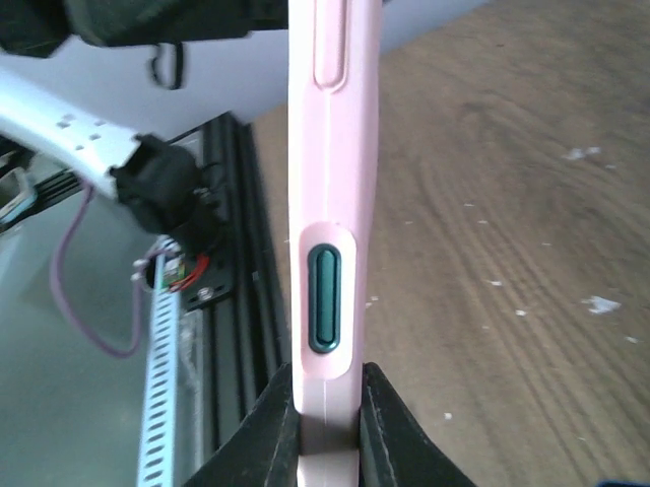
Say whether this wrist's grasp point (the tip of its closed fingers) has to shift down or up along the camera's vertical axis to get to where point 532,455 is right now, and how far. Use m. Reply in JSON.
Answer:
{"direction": "down", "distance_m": 0.109}

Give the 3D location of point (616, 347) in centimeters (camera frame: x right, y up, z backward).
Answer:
(21.2, -7.5, -28.2)

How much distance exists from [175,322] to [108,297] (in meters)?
0.14

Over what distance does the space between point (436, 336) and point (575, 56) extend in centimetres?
38.7

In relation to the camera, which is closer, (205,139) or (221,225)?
(221,225)

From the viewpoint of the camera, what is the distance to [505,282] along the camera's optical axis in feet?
1.12

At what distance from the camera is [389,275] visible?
1.278 feet

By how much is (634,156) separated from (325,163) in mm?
423

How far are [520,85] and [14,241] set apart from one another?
880 millimetres

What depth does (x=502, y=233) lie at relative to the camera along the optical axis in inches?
14.55

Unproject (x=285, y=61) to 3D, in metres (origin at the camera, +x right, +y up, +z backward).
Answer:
(-0.063, 0.309, -0.669)

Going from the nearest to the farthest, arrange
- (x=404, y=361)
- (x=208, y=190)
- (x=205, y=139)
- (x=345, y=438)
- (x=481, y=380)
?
(x=345, y=438), (x=481, y=380), (x=404, y=361), (x=208, y=190), (x=205, y=139)

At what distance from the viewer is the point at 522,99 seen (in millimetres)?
458

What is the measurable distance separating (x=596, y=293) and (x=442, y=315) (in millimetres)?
119

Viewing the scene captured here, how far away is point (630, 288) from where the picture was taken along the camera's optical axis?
0.989ft

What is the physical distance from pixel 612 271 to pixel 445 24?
47.4 cm

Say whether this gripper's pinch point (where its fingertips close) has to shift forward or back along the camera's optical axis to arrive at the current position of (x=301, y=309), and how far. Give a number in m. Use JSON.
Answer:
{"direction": "back", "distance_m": 0.027}

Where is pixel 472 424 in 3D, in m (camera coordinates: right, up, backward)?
(0.110, -0.133, -0.289)

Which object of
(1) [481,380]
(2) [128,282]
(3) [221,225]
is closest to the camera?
(1) [481,380]

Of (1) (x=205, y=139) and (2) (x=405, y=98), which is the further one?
(1) (x=205, y=139)

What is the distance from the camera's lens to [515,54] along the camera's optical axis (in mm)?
510

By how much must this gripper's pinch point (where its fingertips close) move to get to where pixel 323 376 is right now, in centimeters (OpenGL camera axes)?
(-0.2, 1.1, 2.5)

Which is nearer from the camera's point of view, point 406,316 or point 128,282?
point 406,316

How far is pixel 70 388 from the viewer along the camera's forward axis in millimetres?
463

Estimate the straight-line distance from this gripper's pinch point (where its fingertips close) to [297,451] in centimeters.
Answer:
2.6

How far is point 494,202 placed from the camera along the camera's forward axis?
0.39 meters

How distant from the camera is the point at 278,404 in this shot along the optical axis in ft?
0.23
